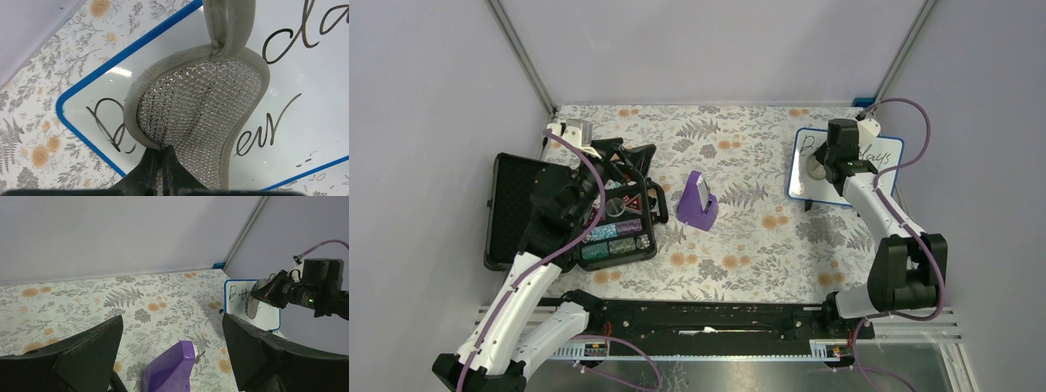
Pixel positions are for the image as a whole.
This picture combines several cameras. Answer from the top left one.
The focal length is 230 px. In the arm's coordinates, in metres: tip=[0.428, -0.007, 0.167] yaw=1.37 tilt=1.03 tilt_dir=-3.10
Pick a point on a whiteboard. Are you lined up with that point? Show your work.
Whiteboard: pixel (297, 84)
Where the gripper would land if lowered straight down: (206, 149)
Error right in the image ≈ 0.093 m
Error up in the image ≈ 0.052 m
Image right, in the arm's axes = (cos(yaw), sin(yaw)) = (cos(1.37), sin(1.37)) = (0.199, 0.980)
Image up, in the arm's axes = (-sin(yaw), cos(yaw)) = (-0.980, 0.199)
Move = error right × image right + error up × image up = 0.093 × (0.199, 0.980) + 0.052 × (-0.980, 0.199) = (-0.032, 0.101) m
Target = tip + move = (0.428, -0.007) + (-0.032, 0.101) = (0.396, 0.094) m
Length of the move = √((-0.032)² + 0.101²) = 0.106 m
Lined up (within 0.02 m)? 0.106 ≥ 0.02, so no
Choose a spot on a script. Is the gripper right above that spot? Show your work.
Script: pixel (271, 131)
Where the gripper would land if lowered straight down: (206, 149)
Error right in the image ≈ 0.073 m
Error up in the image ≈ 0.016 m
Image right, in the arm's axes = (cos(yaw), sin(yaw)) = (cos(1.37), sin(1.37)) = (0.199, 0.980)
Image up, in the arm's axes = (-sin(yaw), cos(yaw)) = (-0.980, 0.199)
Move = error right × image right + error up × image up = 0.073 × (0.199, 0.980) + 0.016 × (-0.980, 0.199) = (-0.001, 0.075) m
Target = tip + move = (0.428, -0.007) + (-0.001, 0.075) = (0.427, 0.068) m
Length of the move = √((-0.001)² + 0.075²) = 0.075 m
Lined up (within 0.02 m)? 0.075 ≥ 0.02, so no
